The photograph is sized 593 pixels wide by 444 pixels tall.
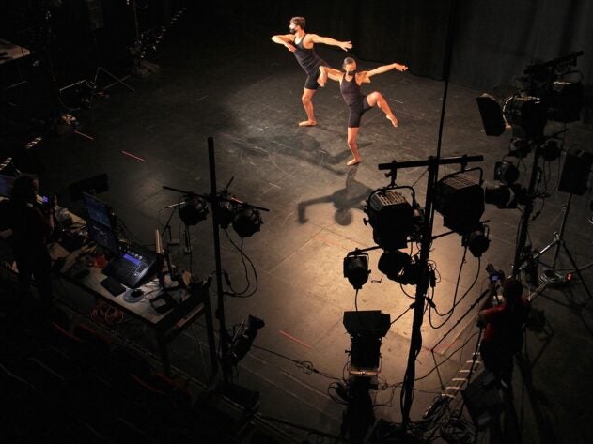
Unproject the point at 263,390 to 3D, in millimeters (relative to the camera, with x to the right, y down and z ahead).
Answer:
(-284, 1459, 6318)

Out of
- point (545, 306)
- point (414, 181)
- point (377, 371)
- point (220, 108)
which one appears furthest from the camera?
point (220, 108)

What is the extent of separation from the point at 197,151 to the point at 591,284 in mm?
5250

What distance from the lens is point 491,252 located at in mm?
7928

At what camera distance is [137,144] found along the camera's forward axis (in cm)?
1012

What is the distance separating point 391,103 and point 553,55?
7.85 feet

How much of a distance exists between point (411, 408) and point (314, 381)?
0.86 meters

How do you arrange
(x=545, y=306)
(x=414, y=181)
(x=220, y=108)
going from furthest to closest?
(x=220, y=108) > (x=414, y=181) > (x=545, y=306)

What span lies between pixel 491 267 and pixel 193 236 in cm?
351

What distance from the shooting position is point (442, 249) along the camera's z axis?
26.3 feet

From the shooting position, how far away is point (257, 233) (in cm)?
825

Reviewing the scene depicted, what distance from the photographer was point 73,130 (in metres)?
10.5

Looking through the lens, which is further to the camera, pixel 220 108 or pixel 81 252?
pixel 220 108

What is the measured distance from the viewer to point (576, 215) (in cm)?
848

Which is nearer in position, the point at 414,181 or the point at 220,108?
the point at 414,181

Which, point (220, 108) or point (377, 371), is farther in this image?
point (220, 108)

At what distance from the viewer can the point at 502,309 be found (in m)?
5.72

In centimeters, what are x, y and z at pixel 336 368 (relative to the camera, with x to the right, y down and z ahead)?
(36, 131, 655)

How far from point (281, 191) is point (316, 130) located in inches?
68.0

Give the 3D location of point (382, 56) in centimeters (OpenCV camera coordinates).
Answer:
(146, -282, 1250)

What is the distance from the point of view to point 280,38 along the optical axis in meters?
10.3

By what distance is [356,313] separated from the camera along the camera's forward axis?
19.3ft

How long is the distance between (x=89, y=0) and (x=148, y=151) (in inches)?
124
